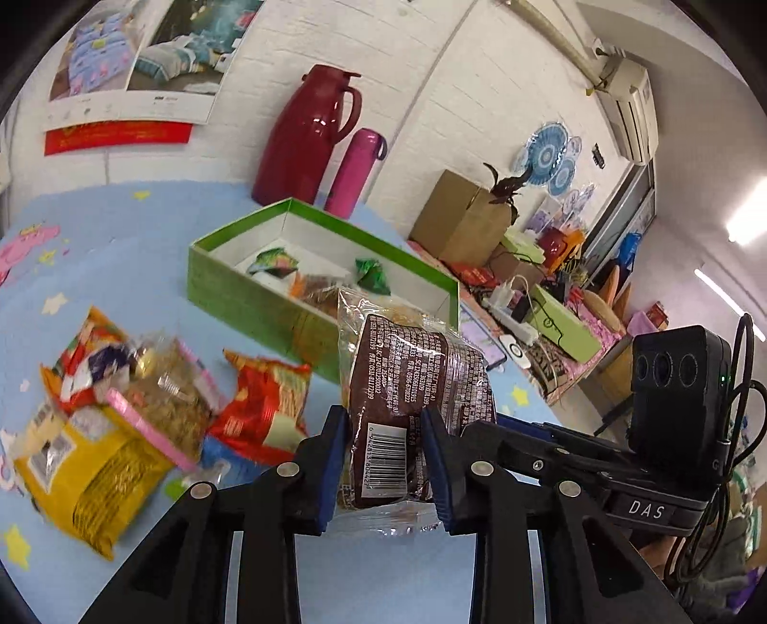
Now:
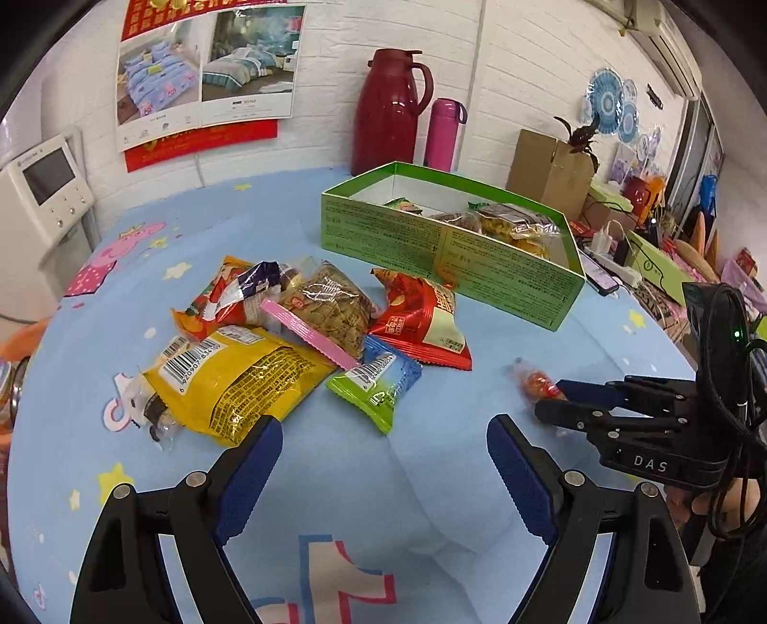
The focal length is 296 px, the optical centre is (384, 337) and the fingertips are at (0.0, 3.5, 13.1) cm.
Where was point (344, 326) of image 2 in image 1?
[181, 430]
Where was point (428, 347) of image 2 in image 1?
[267, 449]
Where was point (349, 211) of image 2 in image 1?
[213, 271]
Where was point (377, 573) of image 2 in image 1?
out of view
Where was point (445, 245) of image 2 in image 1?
[304, 327]
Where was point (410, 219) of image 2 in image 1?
[271, 293]
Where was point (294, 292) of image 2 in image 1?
[135, 386]
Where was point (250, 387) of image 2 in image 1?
[99, 492]
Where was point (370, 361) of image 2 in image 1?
[207, 467]
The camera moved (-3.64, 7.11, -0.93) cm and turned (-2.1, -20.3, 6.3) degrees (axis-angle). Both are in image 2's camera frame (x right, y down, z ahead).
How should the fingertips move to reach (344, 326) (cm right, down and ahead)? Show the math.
In image 1: (181, 430)
Lens distortion: too large to triangulate
Depth ≈ 19.6 cm
Right of the camera = (x - centre x) * depth / focal length = (344 - 384) * 19.6 / 296 = -2.6 cm
Down from the camera = (y - centre y) * depth / focal length = (326 - 337) * 19.6 / 296 = -0.7 cm
From the fingertips = (right, down, depth) - fingertips = (-2.6, -0.7, 19.6) - (0.0, 3.5, 13.1) = (-2.6, -4.2, 6.5) cm
Would the fingertips close on that exact spot? no
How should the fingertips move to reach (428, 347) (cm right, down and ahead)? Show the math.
In image 1: (267, 449)
Lens distortion: too large to triangulate
Depth ≈ 22.0 cm
Right of the camera = (x - centre x) * depth / focal length = (428 - 384) * 22.0 / 296 = 3.3 cm
Down from the camera = (y - centre y) * depth / focal length = (347 - 337) * 22.0 / 296 = 0.7 cm
From the fingertips = (right, down, depth) - fingertips = (3.3, 0.7, 22.0) - (0.0, 3.5, 13.1) = (3.3, -2.8, 8.9) cm
Would the fingertips close on that exact spot? no
